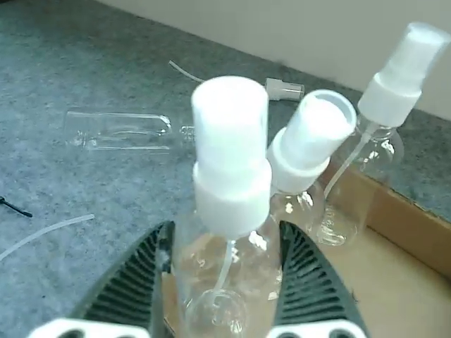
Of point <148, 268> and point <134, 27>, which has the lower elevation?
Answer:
Point <134, 27>.
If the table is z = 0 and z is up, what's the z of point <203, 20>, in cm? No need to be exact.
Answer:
2 centimetres.
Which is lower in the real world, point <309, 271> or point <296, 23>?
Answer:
Point <296, 23>.
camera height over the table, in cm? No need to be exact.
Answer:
20 centimetres.
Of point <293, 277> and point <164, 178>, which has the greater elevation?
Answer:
Point <293, 277>.
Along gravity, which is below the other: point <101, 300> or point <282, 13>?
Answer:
Point <282, 13>.
